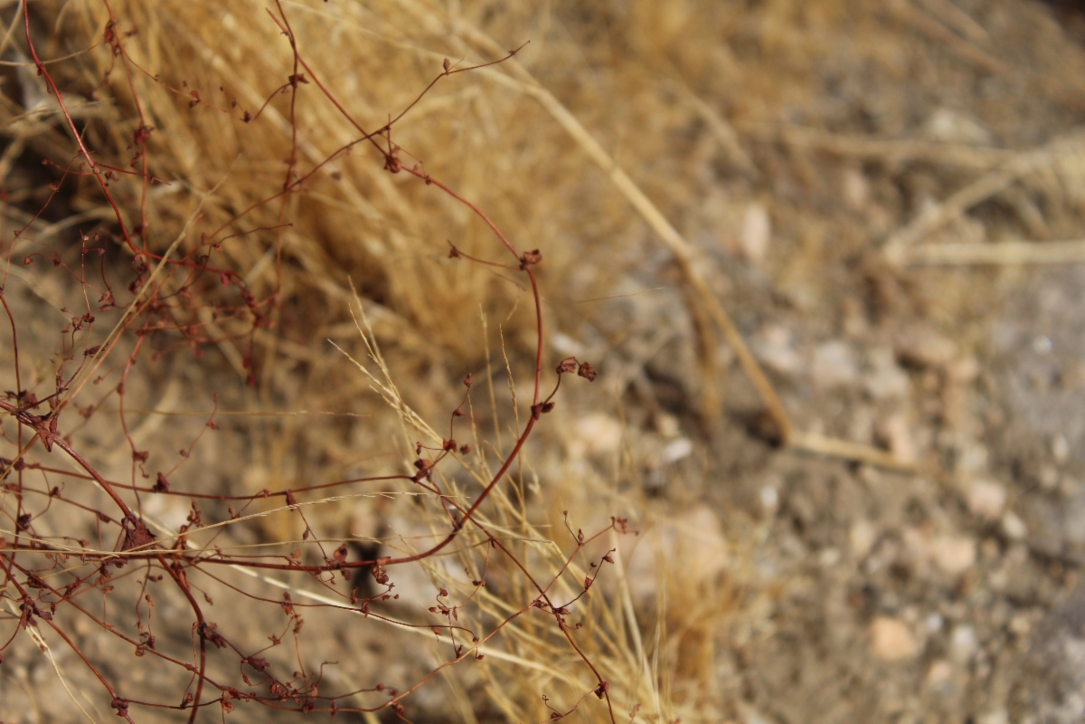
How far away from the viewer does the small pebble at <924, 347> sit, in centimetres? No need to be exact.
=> 36
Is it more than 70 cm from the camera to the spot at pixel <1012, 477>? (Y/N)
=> N
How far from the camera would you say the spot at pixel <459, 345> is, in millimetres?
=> 335
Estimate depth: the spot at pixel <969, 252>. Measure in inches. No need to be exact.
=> 15
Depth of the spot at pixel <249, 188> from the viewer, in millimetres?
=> 303
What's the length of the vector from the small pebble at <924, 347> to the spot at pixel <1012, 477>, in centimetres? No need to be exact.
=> 5
